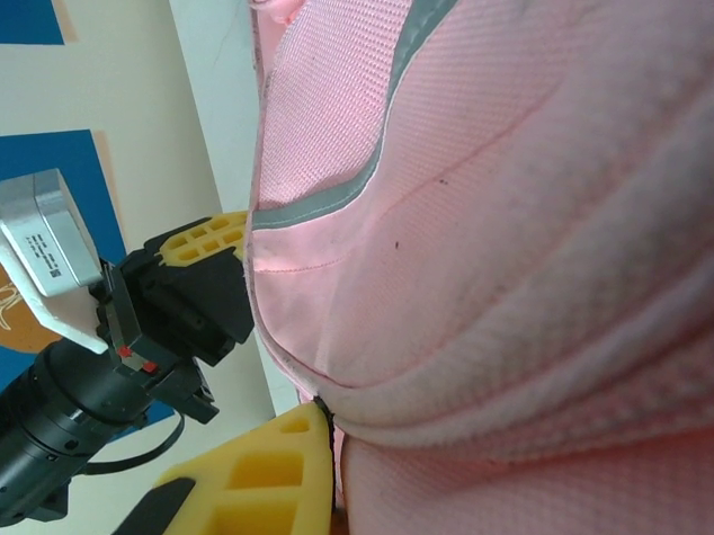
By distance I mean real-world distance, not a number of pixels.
How much distance lies between point (x=155, y=73) and point (x=52, y=95), point to point? No need to be exact. Answer: 13 centimetres.
Point (x=52, y=95) is further than point (x=275, y=146) by how much? No need to be exact. Answer: 35 centimetres.
Distance of point (x=151, y=44) from the lens? No need to be exact. Answer: 62 centimetres.
What's the length of the vector from point (x=225, y=287) to point (x=151, y=44)? No need to be exact. Answer: 56 centimetres.
